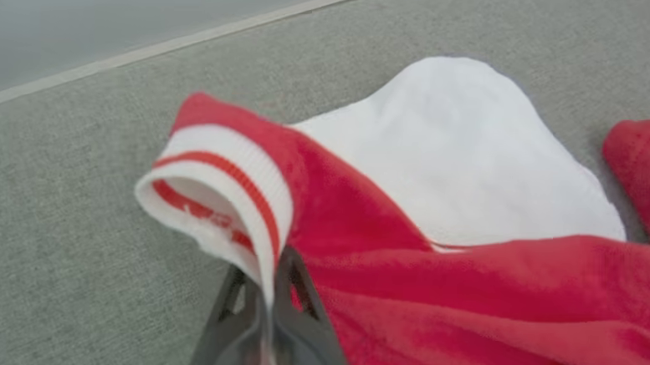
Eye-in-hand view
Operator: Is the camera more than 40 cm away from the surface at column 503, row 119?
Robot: No.
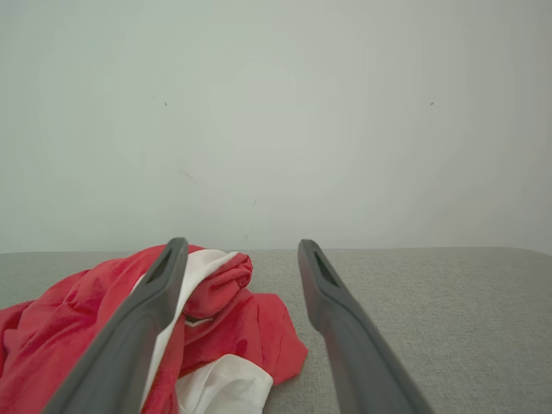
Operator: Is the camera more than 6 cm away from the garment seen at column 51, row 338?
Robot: Yes.
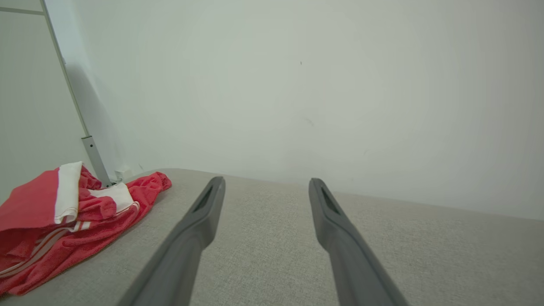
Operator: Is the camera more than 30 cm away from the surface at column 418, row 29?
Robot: Yes.
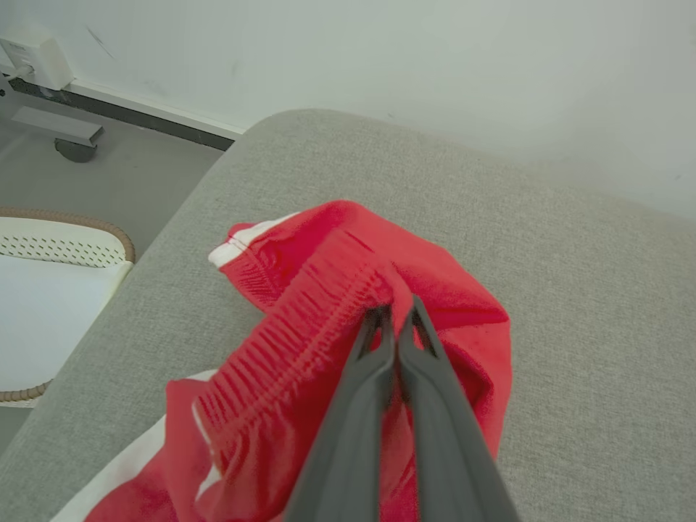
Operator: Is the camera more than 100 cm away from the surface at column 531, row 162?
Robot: No.
